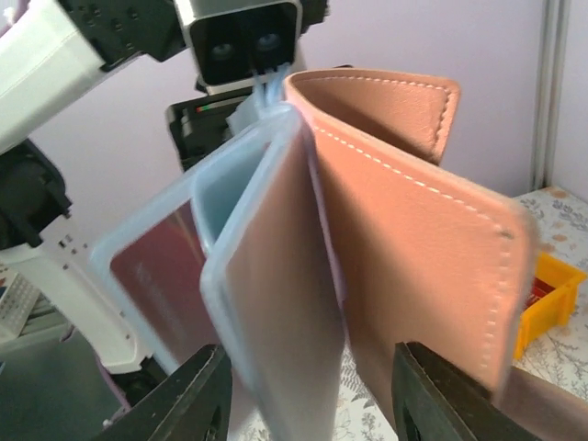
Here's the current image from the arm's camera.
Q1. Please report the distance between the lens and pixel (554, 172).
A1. 79.2 cm.

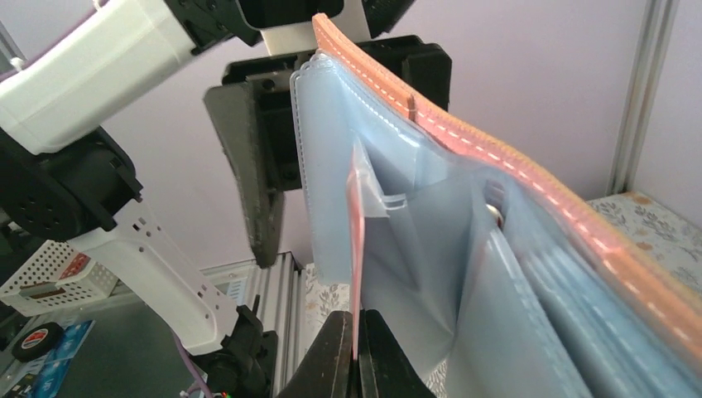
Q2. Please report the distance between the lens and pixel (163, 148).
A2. 64.2 cm.

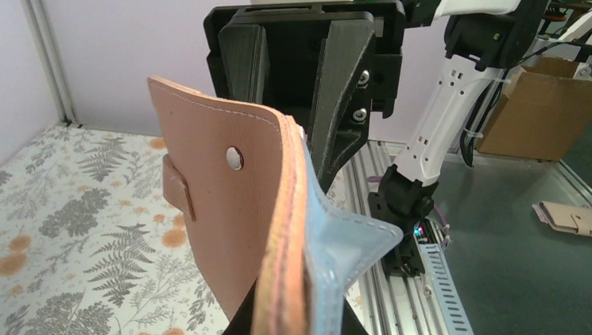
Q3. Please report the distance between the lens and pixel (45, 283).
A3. 49.8 cm.

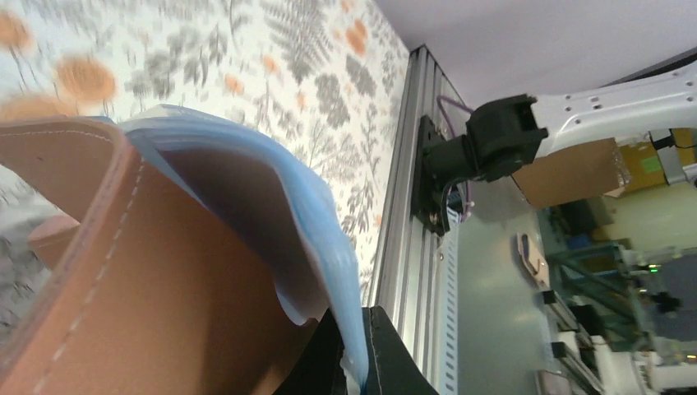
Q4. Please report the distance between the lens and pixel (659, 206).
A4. 379.5 cm.

